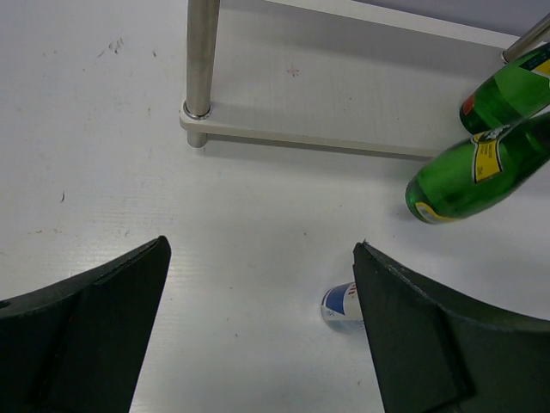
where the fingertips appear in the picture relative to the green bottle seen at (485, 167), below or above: Below.
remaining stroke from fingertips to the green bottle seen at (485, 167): 5 inches.
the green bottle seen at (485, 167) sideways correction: Right 7 inches.
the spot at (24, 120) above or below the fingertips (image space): Above.
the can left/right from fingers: Right 3 inches.
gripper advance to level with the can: 2 inches.
